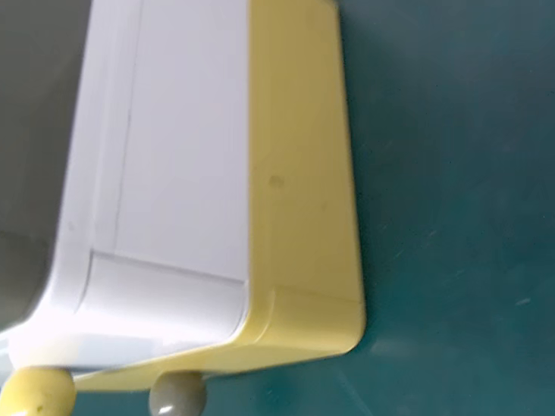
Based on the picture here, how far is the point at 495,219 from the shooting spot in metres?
0.208

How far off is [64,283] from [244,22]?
0.449 ft

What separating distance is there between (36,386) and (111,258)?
0.092 metres

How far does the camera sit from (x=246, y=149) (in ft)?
0.687

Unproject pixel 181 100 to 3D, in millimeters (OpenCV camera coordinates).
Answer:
(-35, -38, 190)

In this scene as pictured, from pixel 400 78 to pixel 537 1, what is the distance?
0.232 ft

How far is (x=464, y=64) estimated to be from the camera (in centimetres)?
23.6

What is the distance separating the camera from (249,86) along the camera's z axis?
0.728 feet

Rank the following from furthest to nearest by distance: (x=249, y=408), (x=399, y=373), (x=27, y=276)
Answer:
1. (x=249, y=408)
2. (x=399, y=373)
3. (x=27, y=276)

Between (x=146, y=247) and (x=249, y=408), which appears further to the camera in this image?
(x=249, y=408)

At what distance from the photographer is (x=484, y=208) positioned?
212mm

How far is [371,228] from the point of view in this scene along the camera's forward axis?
0.250 meters

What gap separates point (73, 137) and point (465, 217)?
0.516 feet

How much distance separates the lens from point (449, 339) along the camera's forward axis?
8.25 inches

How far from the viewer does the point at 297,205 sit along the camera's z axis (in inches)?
8.87

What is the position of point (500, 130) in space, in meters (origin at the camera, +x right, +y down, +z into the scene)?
(0.098, -0.032, 0.215)

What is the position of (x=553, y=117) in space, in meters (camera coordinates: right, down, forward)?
(0.113, -0.034, 0.201)

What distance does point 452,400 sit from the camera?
20.3 cm

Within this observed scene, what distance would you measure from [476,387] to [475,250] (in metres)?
0.051

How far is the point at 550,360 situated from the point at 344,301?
86 millimetres

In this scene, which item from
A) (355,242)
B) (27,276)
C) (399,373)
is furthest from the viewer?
(355,242)

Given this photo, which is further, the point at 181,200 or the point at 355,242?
the point at 355,242
